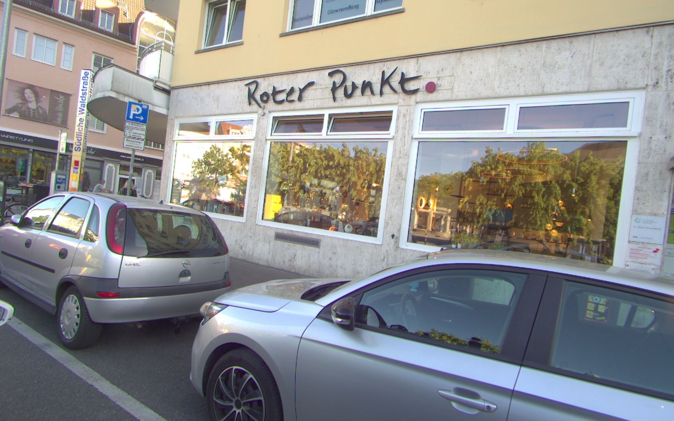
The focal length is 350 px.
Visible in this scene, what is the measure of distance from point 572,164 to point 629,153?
23.4 ft

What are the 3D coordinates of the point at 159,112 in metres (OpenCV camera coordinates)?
(-5.21, -3.02, 10.10)

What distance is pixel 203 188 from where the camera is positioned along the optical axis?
32.8 feet

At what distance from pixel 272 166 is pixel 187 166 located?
11.9 ft

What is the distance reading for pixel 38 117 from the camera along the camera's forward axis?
2155 cm

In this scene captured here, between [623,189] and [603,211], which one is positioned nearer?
[623,189]

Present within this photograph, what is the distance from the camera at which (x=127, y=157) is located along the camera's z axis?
24530 mm

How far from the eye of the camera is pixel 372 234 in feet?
24.0

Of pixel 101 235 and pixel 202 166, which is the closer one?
pixel 101 235

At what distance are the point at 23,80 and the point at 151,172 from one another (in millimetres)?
8441

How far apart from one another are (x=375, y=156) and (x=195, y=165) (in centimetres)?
578

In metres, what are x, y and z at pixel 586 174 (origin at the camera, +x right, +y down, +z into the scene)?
(8.02, -1.41, 11.18)

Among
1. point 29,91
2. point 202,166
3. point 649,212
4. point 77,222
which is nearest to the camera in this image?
point 77,222

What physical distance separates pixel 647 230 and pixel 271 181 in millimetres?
7016

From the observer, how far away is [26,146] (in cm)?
2133

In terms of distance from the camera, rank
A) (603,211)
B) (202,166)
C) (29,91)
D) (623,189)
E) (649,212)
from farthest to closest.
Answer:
(29,91)
(202,166)
(603,211)
(623,189)
(649,212)

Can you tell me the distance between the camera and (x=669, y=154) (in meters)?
4.58

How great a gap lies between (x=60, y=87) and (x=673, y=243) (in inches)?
1166

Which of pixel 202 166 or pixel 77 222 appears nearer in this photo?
pixel 77 222

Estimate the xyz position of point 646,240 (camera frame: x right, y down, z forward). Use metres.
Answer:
(4.15, 0.27, 4.67)

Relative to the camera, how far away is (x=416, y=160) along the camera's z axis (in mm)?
6311

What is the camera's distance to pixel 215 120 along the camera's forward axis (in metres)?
9.24

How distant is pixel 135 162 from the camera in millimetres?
24977
